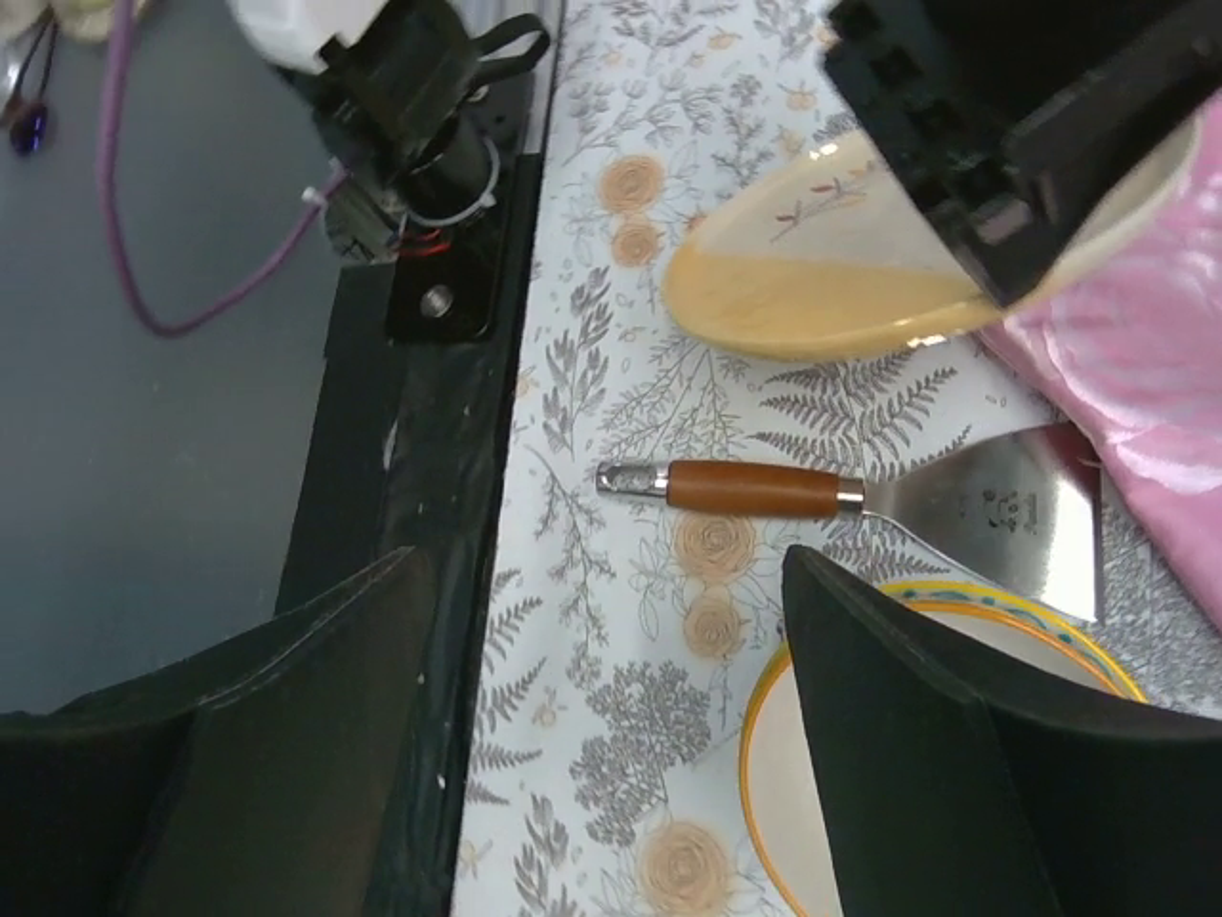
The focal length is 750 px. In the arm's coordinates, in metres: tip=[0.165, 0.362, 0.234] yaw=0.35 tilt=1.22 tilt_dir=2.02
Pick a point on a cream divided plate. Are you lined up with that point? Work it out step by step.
Cream divided plate: pixel (778, 788)
Spot straight below the gripper: (726, 656)
Offset right in the picture: about 0.026 m
Offset up in the picture: about -0.049 m
Picture right, in the arm's axes = (cos(yaw), sin(yaw)) = (cos(0.35), sin(0.35)) = (0.939, 0.343)
Picture up, in the arm's axes = (-sin(yaw), cos(yaw)) = (-0.343, 0.939)
Move = offset right * picture right + offset up * picture up = 0.026 * (0.939, 0.343) + (-0.049) * (-0.343, 0.939) = (0.041, -0.037) m
Goal = tip + move = (0.165, 0.362) + (0.041, -0.037) = (0.206, 0.325) m
Length of the move = sqrt(0.041^2 + (-0.037)^2) = 0.055 m
Lined up (within 0.02 m)? 0.055 >= 0.02, so no
